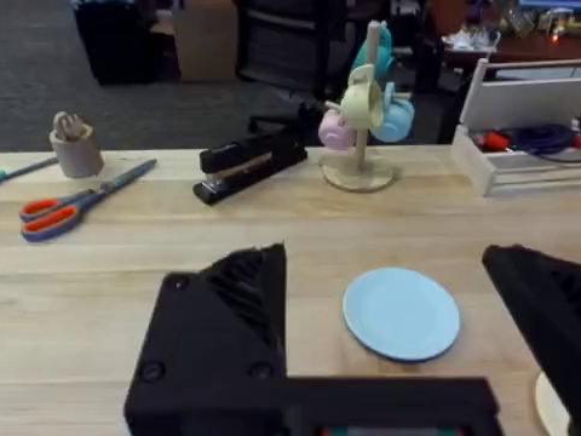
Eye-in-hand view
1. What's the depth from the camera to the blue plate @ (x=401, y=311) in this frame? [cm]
44.6 centimeters
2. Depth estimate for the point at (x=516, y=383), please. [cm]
39.1 centimeters
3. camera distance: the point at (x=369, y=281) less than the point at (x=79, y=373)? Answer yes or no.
no
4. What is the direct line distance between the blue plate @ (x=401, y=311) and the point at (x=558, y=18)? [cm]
145.3 centimeters
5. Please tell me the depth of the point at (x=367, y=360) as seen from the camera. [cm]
40.9 centimeters
